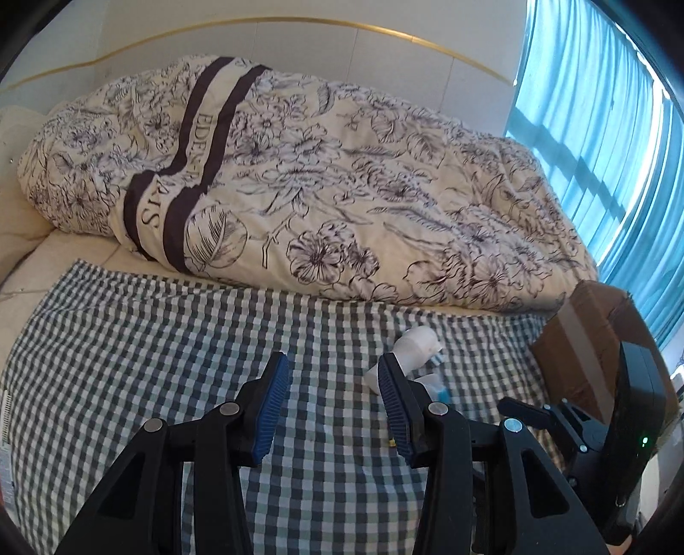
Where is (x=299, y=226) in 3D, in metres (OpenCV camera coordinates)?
(-0.042, -0.088, 0.341)

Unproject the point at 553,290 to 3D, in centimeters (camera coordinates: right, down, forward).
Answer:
(41.3, -0.5, 36.1)

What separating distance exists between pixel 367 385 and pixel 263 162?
1.414ft

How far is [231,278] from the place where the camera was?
32.5 centimetres

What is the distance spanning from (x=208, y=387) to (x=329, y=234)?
240 millimetres

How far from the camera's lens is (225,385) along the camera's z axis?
248 millimetres

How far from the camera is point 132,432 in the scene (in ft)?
0.585

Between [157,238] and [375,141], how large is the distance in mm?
459

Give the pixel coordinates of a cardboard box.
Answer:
(586, 337)

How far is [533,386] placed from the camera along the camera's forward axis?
0.922ft

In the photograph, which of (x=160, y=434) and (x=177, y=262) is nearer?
(x=160, y=434)

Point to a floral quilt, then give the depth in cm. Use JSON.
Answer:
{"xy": [321, 184], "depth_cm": 42.8}

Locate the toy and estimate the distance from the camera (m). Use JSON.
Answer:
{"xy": [432, 382], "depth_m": 0.236}

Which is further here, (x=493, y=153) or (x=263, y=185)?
(x=493, y=153)

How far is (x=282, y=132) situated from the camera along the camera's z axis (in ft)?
1.567

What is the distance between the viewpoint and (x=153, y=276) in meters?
0.323

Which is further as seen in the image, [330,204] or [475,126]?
[475,126]

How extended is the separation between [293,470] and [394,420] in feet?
0.540

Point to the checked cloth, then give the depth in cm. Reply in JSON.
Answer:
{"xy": [171, 333], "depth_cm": 27.7}

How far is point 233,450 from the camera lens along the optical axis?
6.5cm

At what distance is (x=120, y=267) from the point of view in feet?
1.123
